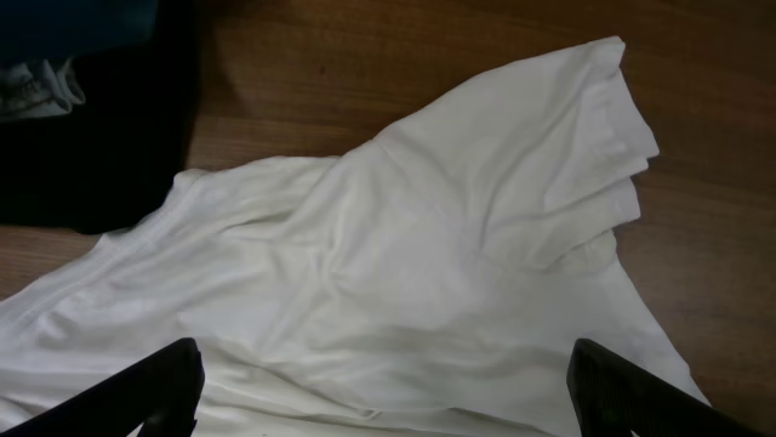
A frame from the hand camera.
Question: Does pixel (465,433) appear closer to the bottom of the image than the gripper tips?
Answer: Yes

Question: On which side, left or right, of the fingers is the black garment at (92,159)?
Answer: Left

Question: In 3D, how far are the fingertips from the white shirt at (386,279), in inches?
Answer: ~6.4 inches

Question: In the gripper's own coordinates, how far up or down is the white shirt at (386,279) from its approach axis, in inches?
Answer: 3.0 inches down

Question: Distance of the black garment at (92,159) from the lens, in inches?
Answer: ~8.1 inches

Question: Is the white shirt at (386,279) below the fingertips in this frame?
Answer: No

